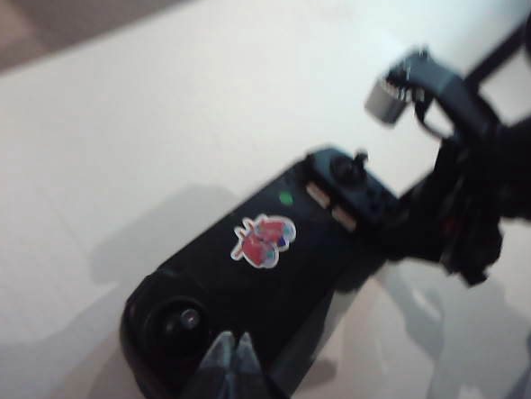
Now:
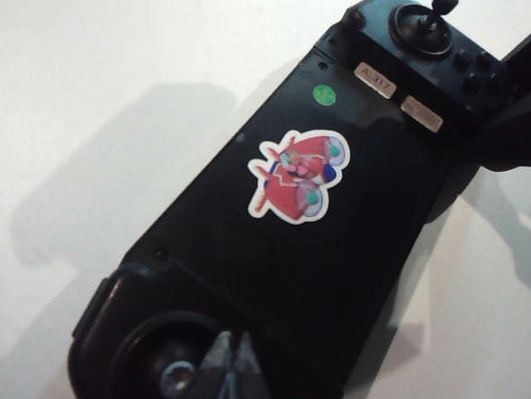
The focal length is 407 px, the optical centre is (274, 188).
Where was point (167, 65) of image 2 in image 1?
[193, 172]
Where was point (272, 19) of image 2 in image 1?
[260, 150]
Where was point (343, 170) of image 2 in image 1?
[290, 243]
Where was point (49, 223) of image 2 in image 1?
[113, 260]
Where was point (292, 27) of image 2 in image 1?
[272, 156]
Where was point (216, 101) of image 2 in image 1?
[220, 197]
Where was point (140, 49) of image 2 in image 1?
[178, 162]
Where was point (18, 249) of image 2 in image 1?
[93, 273]
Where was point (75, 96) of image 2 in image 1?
[136, 186]
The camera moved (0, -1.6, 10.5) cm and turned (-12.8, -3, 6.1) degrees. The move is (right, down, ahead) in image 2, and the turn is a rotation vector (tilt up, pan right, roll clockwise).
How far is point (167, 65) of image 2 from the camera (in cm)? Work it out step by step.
Same point in image 1: (193, 172)
Lens distortion: small
Without the rotation = (193, 172) rotated by (12.8, 3, -6.1) degrees = (207, 87)
Parallax in x = 207 - 167 = 40 px
Pixels from centre = 207 - 274 = -67 px
Depth = (focal length · move right - pixels from centre · move ahead) / parallax = (407 · 0 - (-67) · 10.5) / 40 = (0 - (-703.5)) / 40 = 703.5 / 40 = 17.6 cm
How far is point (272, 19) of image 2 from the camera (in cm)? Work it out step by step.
Same point in image 1: (260, 150)
Lens distortion: small
Without the rotation = (260, 150) rotated by (12.8, 3, -6.1) degrees = (272, 56)
Parallax in y = 56 - 19 = 37 px
Pixels from centre = 56 - 188 = -132 px
Depth = (focal length · move down - pixels from centre · move ahead) / parallax = (407 · (-1.6) - (-132) · 10.5) / 37 = (-651.2 - (-1386)) / 37 = 734.8 / 37 = 19.9 cm
